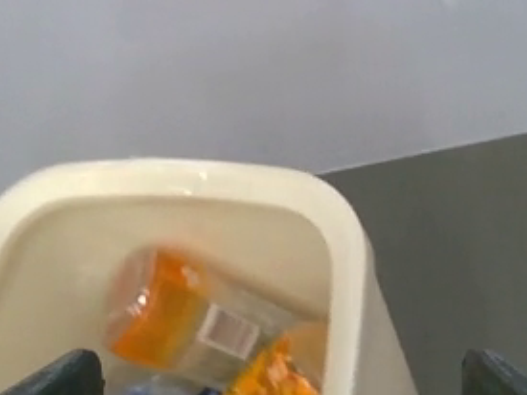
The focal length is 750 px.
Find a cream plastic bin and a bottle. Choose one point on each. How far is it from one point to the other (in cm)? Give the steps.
Cream plastic bin: pixel (20, 303), depth ≈ 38.7 cm
Bottle: pixel (181, 319), depth ≈ 41.5 cm
Gap across the image ≈ 8.0 cm
Depth gap = 41.5 - 38.7 = 2.8 cm
Distance = sqrt(gap across the image^2 + depth gap^2) = sqrt(8.0^2 + 2.8^2) = 8.5 cm
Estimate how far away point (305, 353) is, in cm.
40.7
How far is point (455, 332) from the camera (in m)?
0.553
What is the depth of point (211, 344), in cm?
42.4
